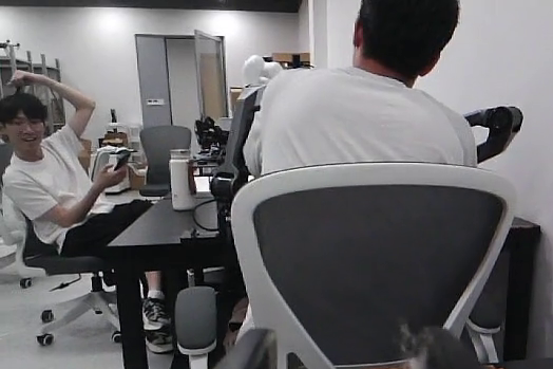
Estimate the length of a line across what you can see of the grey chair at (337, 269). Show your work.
Actual span ≈ 41.8 cm
Edges: (245, 281), (500, 249)
Apparent span = √((500 − 245)² + (281 − 249)²) = 257 px
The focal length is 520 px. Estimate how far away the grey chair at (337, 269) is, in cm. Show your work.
Depth = focal length × actual span ÷ apparent span = 520 × 41.8 ÷ 257 = 84.6 cm
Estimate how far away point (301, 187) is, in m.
0.713
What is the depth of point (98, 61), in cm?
555.5
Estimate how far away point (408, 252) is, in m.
0.788
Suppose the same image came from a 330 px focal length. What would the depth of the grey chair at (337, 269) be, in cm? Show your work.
Depth = focal length × actual span ÷ apparent span = 330 × 41.8 ÷ 257 = 53.7 cm
